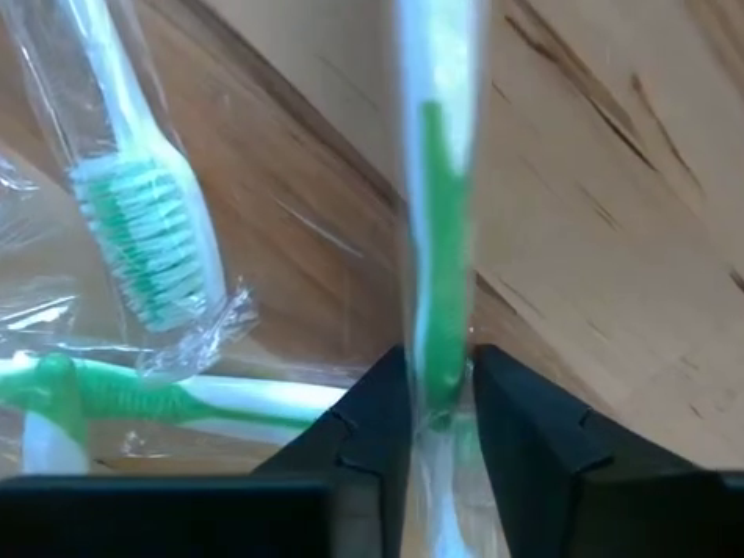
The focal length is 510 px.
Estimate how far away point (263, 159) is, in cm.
8.4
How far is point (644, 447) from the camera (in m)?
0.063
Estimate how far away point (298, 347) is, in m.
0.098
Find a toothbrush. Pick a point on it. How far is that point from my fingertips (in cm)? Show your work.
Where the fingertips would meet: at (451, 361), depth ≈ 10.9 cm
Toothbrush: at (135, 188), depth ≈ 7.6 cm
Ahead = object depth - fingertip depth = 7.6 - 10.9 = -3.3 cm
Right of the fingertips ≈ -5.1 cm
Down from the fingertips ≈ -3.2 cm
Distance = √(ahead² + right² + down²) = √((-3.3)² + (-5.1)² + (-3.2)²) = 6.9 cm
